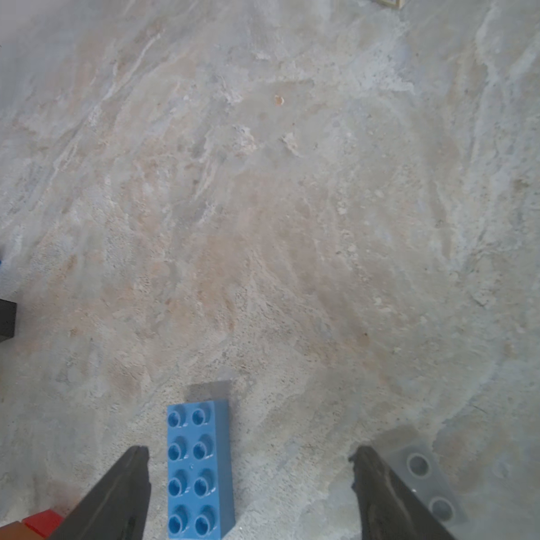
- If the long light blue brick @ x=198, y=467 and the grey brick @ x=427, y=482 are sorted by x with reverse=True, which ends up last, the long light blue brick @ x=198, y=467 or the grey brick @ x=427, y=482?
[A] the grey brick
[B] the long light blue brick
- [B]
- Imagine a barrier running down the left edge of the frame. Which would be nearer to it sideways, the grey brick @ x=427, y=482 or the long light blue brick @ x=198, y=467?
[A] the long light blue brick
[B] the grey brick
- [A]
